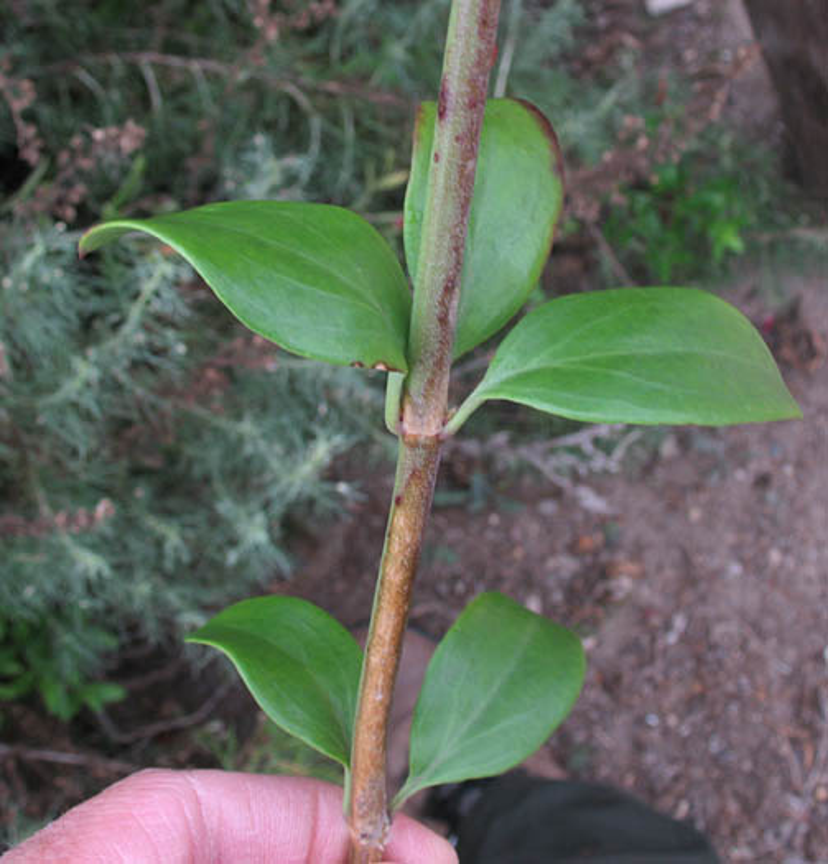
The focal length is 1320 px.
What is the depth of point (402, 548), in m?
0.233
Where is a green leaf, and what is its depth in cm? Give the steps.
Position in the image: (639, 361)
Edge pixels: (494, 357), (774, 364)
Apparent size = √((774 - 494)² + (364 - 357)²) = 280 px
True size ≈ 4.6 cm
Depth = focal length · true size / apparent size = 1320 · 4.6 / 280 = 21.7 cm
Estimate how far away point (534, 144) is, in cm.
23.8
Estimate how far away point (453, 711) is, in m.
0.281
